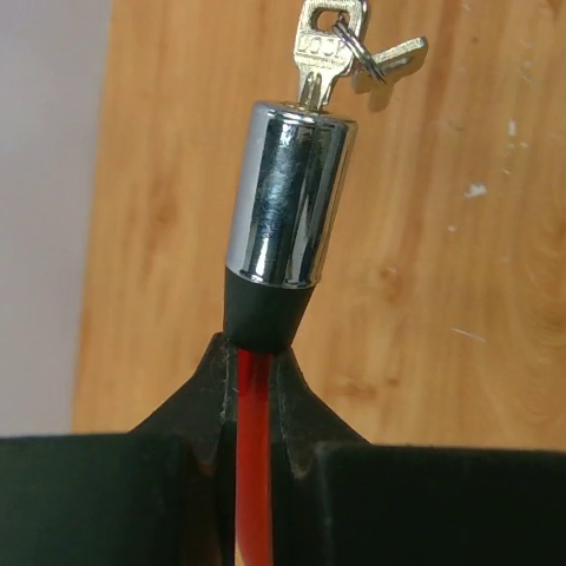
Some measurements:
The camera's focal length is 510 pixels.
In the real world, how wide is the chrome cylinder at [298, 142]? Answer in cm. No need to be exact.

Probably around 2 centimeters.

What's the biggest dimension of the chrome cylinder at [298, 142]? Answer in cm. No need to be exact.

That's around 4 centimeters.

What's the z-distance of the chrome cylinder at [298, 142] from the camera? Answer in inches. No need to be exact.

Roughly 4 inches from the viewpoint.

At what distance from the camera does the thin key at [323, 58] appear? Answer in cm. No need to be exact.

Estimated at 11 centimeters.

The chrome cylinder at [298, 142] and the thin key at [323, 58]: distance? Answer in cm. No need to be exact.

My estimate is 2 centimeters.

